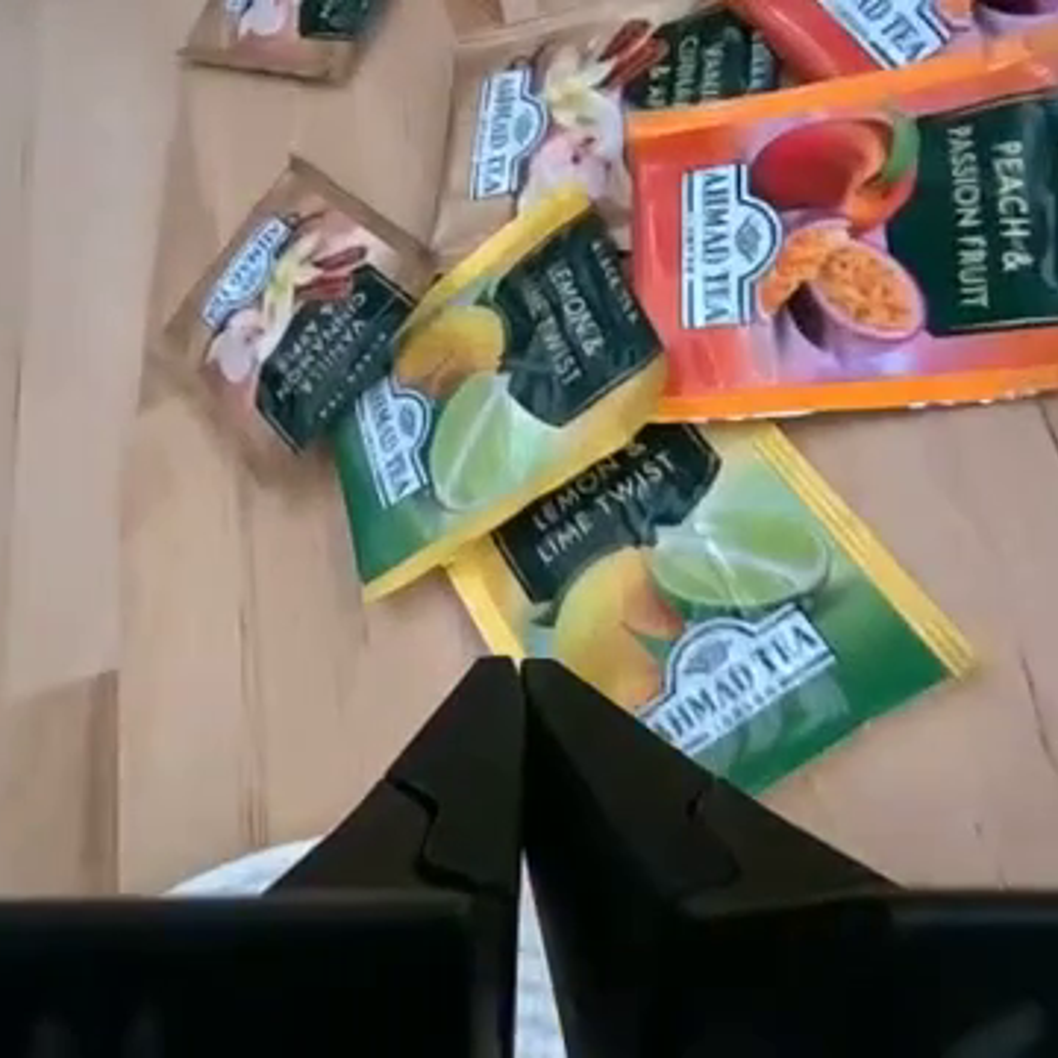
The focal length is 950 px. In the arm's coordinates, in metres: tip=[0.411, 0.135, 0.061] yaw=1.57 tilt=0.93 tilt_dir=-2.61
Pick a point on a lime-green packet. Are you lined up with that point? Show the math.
Lime-green packet: pixel (712, 598)
Where the gripper would land if lowered straight down: (711, 764)
Gap right in the image ≈ 0.005 m
Gap up in the image ≈ 0.026 m
Image right, in the arm's axes = (cos(yaw), sin(yaw)) = (cos(1.57), sin(1.57)) = (0.001, 1.000)
Image up, in the arm's axes = (-sin(yaw), cos(yaw)) = (-1.000, 0.001)
Move = gap right × image right + gap up × image up = 0.005 × (0.001, 1.000) + 0.026 × (-1.000, 0.001) = (-0.026, 0.005) m
New position = tip + move = (0.411, 0.135) + (-0.026, 0.005) = (0.385, 0.140) m
Distance to move = √((-0.026)² + 0.005²) = 0.026 m
Lined up (within 0.02 m)? 0.026 ≥ 0.02, so no
